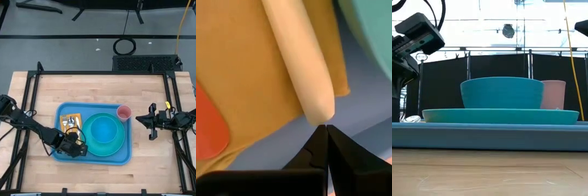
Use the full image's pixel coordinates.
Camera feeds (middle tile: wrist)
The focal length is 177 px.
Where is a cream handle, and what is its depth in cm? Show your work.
Position in the image: (298, 54)
Opposite edges: (285, 64), (321, 50)
Apparent span = √((321 − 285)² + (64 − 50)²) = 39 px
Real span ≈ 2.1 cm
Depth = focal length × real span / apparent span = 177 × 2.1 / 39 = 9.5 cm
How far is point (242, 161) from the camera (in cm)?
10.6
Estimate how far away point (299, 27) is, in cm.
8.3
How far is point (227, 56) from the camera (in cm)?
8.1
